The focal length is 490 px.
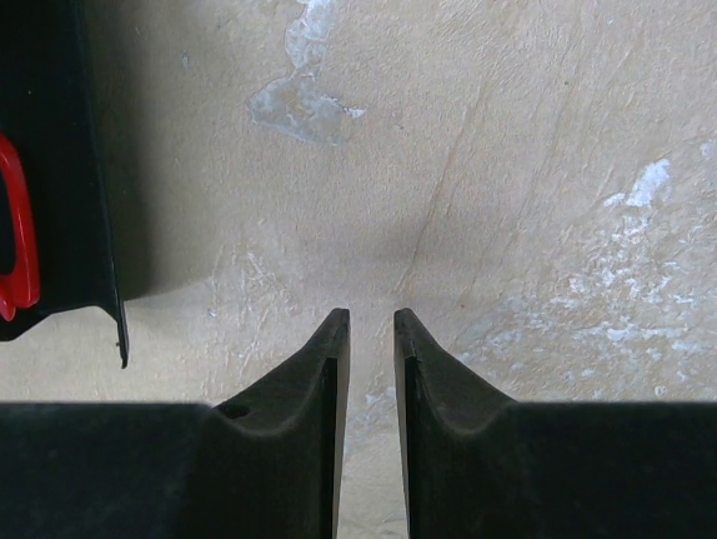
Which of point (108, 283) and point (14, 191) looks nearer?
point (14, 191)

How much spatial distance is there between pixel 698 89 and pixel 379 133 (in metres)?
0.094

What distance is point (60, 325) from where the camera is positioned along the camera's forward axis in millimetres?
207

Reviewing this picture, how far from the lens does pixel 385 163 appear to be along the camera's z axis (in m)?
0.160

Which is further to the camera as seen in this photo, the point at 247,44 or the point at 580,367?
the point at 580,367

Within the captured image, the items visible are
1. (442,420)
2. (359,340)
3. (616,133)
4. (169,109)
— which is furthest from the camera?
(359,340)

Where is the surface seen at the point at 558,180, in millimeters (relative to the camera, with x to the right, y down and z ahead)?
(64, -28, 153)

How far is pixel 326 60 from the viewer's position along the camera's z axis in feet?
0.496

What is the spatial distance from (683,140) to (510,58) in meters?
0.058

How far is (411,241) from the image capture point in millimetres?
169

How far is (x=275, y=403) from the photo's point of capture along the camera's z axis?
0.259 ft

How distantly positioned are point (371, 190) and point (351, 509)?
145 millimetres

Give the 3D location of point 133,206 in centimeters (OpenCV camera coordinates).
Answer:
(-8.2, -2.3, 18.1)

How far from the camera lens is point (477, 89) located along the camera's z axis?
0.482 feet

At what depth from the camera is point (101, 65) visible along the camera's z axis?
164mm

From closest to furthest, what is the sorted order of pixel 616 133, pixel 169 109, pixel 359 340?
pixel 616 133 < pixel 169 109 < pixel 359 340

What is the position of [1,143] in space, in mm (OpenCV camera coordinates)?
(-116, -41, 161)

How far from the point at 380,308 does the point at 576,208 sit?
7.5 centimetres

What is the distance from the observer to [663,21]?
0.433 ft

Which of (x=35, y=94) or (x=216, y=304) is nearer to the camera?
(x=35, y=94)

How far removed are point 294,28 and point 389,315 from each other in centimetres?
10.1

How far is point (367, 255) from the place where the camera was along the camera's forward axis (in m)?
0.173

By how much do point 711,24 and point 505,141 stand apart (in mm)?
62
